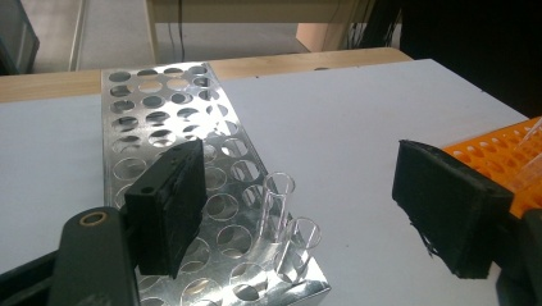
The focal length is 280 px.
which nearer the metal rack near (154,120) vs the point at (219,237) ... point at (219,237)
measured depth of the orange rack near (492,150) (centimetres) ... 29.5
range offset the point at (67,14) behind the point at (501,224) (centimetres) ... 203.3
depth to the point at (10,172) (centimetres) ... 24.9
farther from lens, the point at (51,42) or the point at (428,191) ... point at (51,42)
